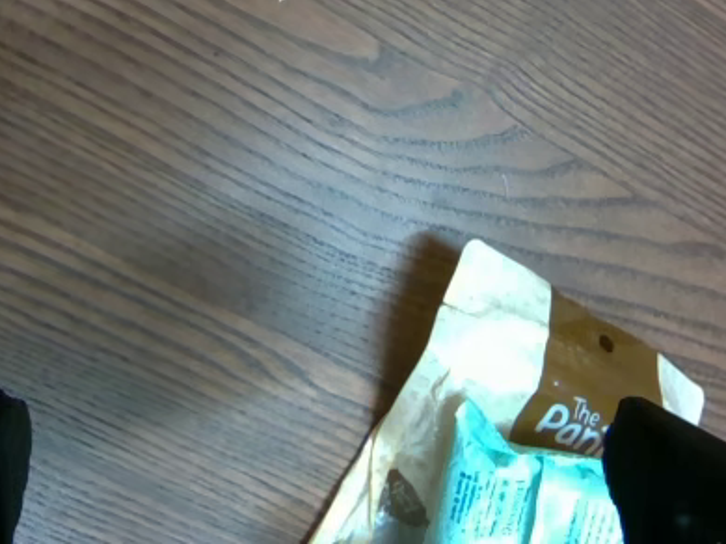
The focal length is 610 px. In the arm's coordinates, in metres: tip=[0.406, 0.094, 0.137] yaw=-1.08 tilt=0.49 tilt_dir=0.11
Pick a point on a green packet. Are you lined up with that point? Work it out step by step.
Green packet: at (522, 496)
Spot straight below the gripper: (238, 292)
Offset right in the image ≈ 0.089 m
Offset up in the image ≈ -0.061 m
Image right, in the arm's axes = (cos(yaw), sin(yaw)) = (cos(-1.08), sin(-1.08)) = (0.471, -0.882)
Image up, in the arm's axes = (-sin(yaw), cos(yaw)) = (0.882, 0.471)
Move = offset right × image right + offset up × image up = 0.089 × (0.471, -0.882) + (-0.061) × (0.882, 0.471) = (-0.012, -0.107) m
New position = tip + move = (0.406, 0.094) + (-0.012, -0.107) = (0.394, -0.013) m
Length of the move = √((-0.012)² + (-0.107)²) = 0.108 m
Lined up (within 0.02 m)? 0.108 ≥ 0.02, so no
